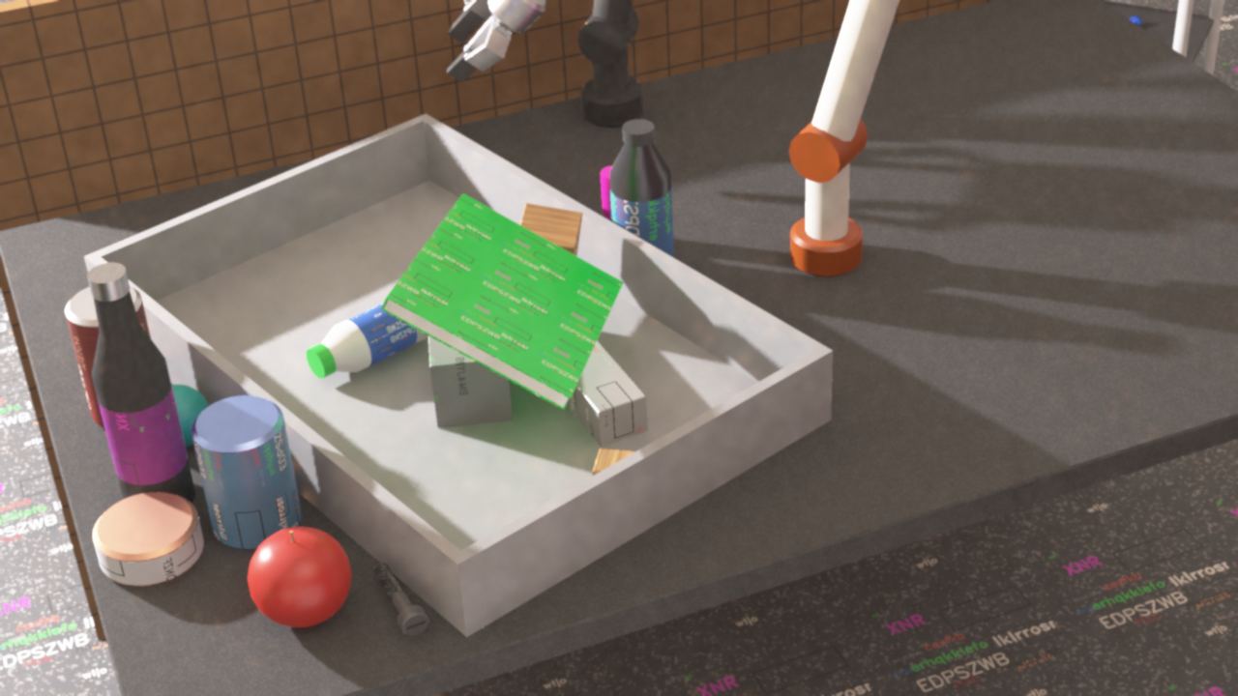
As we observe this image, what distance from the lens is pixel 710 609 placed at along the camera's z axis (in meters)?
2.438

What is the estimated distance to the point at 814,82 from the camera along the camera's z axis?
2.210m

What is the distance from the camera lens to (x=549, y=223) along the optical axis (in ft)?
5.883

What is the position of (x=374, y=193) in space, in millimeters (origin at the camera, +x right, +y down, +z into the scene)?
(-257, -162, 2019)

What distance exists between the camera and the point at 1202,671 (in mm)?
2312

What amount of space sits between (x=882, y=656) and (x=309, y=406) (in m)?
0.923

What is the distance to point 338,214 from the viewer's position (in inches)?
78.68

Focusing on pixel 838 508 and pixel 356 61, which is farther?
pixel 356 61

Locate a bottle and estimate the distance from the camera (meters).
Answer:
(135, 394), 1.545 meters

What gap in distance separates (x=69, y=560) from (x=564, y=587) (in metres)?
1.254

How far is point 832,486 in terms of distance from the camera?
63.69 inches

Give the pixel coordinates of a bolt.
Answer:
[408, 612]

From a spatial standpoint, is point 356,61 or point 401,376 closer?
point 401,376

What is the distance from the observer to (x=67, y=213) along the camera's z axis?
211.5cm

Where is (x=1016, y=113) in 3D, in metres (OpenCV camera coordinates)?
(0.440, -0.260, 2.129)

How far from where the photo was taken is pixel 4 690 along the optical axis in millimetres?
2376

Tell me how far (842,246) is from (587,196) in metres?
0.305

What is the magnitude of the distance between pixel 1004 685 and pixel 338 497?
1.045 metres

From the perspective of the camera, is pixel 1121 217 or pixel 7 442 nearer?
pixel 1121 217
